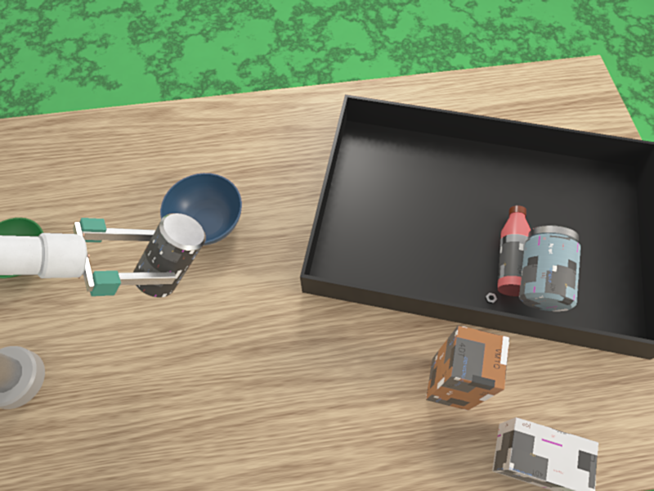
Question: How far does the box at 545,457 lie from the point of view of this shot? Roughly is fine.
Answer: Approximately 71 cm.

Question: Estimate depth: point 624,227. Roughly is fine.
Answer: Approximately 96 cm.

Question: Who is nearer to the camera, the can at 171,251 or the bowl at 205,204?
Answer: The can.

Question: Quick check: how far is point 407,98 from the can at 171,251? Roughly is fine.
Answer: Approximately 66 cm.

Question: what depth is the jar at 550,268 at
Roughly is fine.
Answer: Approximately 79 cm.

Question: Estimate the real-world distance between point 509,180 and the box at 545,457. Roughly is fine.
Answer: Approximately 52 cm.

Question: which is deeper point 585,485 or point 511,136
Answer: Point 511,136.

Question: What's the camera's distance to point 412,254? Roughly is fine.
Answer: Approximately 94 cm.

